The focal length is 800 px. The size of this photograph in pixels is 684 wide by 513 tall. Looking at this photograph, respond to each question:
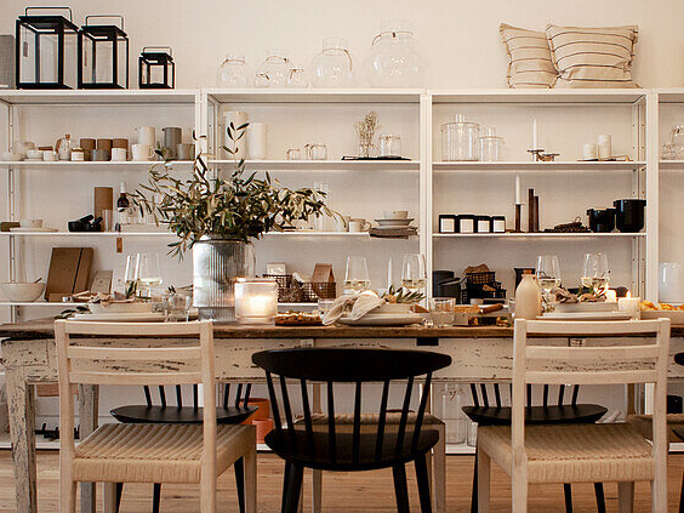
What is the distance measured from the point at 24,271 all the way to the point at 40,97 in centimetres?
108

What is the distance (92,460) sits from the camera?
2.39 meters

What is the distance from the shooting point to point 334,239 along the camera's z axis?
499cm

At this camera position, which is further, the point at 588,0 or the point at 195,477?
the point at 588,0

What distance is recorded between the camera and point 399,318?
2525 mm

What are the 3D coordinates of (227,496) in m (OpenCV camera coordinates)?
(-0.51, 1.08, 3.64)

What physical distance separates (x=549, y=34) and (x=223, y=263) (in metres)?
2.81

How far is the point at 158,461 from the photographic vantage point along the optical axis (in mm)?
2349

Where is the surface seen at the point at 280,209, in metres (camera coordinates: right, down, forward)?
(-0.21, -0.17, 2.86)

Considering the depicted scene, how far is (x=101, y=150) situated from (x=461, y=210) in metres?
2.17

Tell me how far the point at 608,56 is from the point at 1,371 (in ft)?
13.2

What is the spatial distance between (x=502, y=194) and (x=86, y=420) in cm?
279

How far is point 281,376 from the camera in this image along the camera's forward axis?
2.23m

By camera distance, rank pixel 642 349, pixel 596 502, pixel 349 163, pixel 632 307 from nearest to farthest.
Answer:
pixel 642 349 < pixel 632 307 < pixel 596 502 < pixel 349 163

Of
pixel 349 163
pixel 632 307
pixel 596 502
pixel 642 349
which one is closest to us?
pixel 642 349

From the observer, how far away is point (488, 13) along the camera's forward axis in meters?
4.91

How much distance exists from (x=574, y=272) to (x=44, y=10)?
144 inches

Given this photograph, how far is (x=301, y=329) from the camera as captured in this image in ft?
8.18

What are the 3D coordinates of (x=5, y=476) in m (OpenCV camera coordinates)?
(-1.64, 1.08, 4.08)

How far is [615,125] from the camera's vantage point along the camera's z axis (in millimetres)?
4798

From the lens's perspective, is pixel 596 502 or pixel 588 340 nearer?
pixel 588 340

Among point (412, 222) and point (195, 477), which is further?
point (412, 222)

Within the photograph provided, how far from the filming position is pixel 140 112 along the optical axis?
511 centimetres
